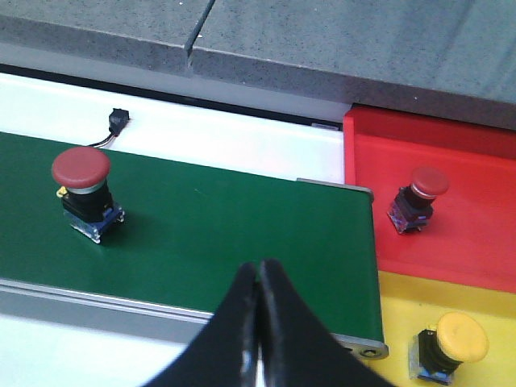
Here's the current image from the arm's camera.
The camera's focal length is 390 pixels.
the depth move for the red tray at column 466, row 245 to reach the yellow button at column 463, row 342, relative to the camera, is closer
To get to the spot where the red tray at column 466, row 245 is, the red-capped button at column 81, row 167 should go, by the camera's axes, 35.0 cm to the right, 7.8 cm down and 15.5 cm forward.
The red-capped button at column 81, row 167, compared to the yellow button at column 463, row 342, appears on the left side in the image.
